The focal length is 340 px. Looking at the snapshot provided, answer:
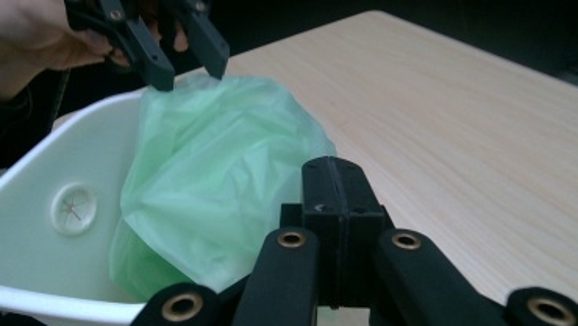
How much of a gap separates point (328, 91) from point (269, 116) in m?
0.321

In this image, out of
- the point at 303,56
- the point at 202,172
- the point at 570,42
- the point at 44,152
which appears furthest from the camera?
the point at 570,42

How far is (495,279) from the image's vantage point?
252mm

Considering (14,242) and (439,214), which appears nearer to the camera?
(14,242)

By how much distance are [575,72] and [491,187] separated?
1793 millimetres

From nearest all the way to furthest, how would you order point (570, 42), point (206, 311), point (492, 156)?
point (206, 311)
point (492, 156)
point (570, 42)

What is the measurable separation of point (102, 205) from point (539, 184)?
0.363m

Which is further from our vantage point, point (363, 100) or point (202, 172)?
point (363, 100)

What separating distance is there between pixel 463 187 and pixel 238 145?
25.4cm

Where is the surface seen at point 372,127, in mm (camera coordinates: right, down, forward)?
(99, -43, 401)

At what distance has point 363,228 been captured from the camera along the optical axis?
0.250ft

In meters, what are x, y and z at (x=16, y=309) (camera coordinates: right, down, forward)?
(-0.073, 0.039, 0.092)

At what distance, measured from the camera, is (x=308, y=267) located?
0.206 feet

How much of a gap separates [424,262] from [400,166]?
0.985 ft

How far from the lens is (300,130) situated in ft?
0.533

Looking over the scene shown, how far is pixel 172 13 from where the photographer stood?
235 mm

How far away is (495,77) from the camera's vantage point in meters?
0.452

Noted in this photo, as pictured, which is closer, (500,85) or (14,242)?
(14,242)

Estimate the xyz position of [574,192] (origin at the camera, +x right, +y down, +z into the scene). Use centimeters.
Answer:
(25.8, 2.7, 30.1)

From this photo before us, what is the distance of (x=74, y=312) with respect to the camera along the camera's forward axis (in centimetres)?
8.7

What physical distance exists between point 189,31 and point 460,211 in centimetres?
26.5

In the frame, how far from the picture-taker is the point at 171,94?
189 mm

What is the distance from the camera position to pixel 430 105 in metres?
0.421
